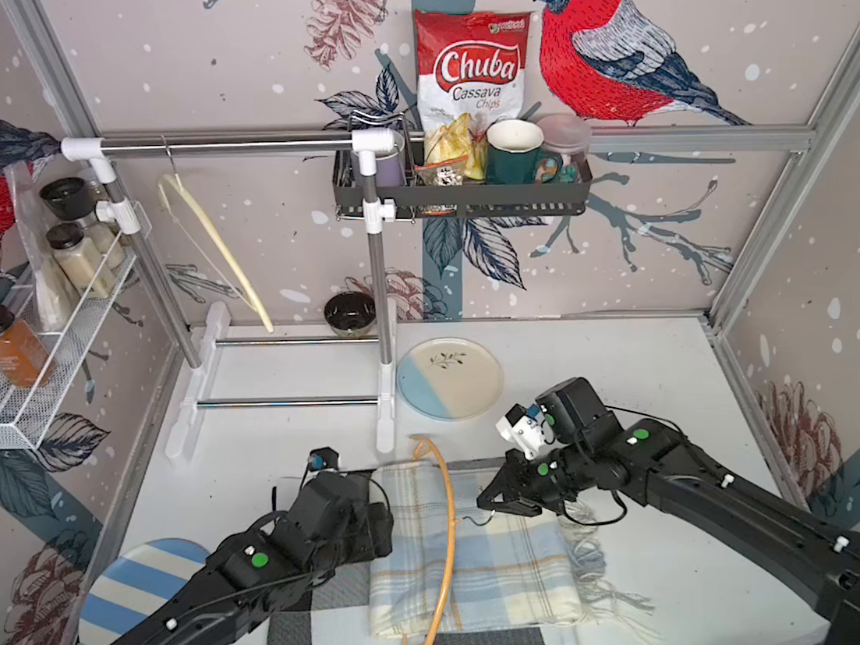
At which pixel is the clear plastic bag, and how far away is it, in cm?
(58, 309), 72.4 cm
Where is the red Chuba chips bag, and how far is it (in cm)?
(471, 67), 79.8 cm
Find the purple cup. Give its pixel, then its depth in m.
(391, 169), 0.833 m
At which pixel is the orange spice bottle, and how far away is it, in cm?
(15, 347), 68.0 cm
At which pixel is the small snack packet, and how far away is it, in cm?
(441, 172), 85.9 cm
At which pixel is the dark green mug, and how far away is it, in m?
(517, 150), 0.813 m
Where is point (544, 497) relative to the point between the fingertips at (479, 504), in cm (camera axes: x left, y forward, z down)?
-7.2, -8.0, -2.7
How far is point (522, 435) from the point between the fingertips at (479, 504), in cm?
11.2
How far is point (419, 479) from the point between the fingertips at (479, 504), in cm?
17.0
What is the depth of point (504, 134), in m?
0.868
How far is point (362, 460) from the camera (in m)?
1.018
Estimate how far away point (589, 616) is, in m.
0.818
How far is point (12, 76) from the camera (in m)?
0.787
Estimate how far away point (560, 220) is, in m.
1.133
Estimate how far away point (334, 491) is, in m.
0.605
